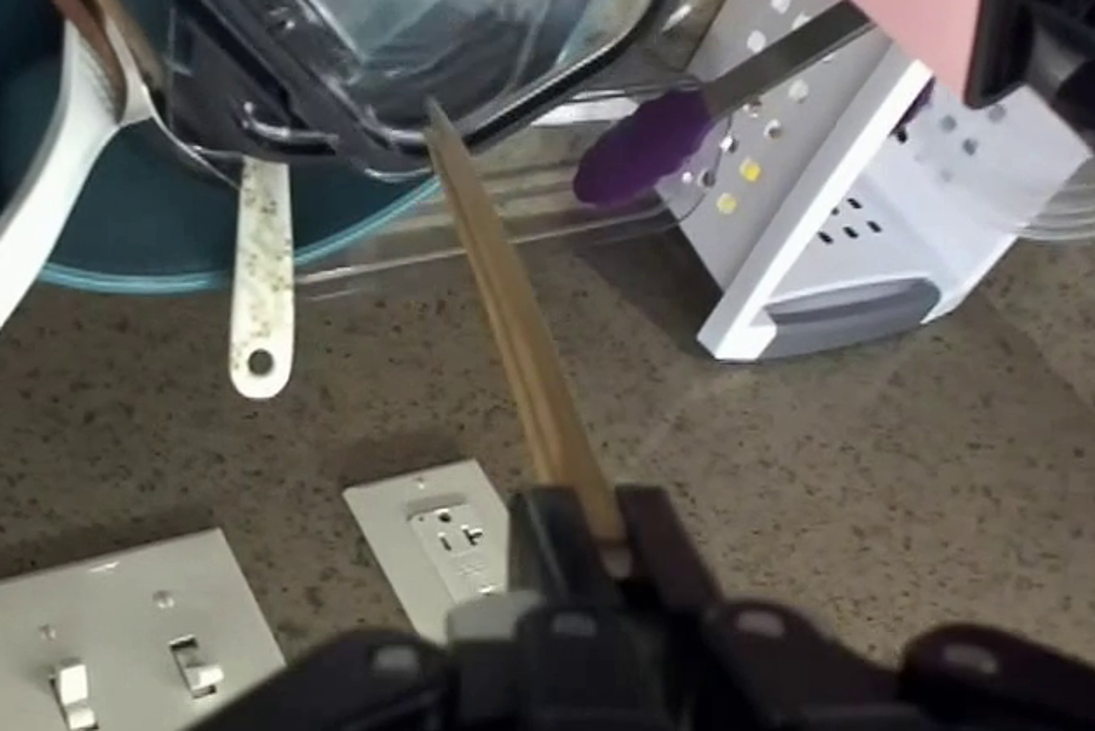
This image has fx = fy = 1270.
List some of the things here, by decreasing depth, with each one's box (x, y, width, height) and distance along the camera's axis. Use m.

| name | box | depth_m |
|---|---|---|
| purple silicone utensil | [573, 0, 300, 207] | 0.617 |
| white electrical outlet | [410, 502, 95, 101] | 0.550 |
| white light switch plate | [344, 460, 164, 182] | 0.547 |

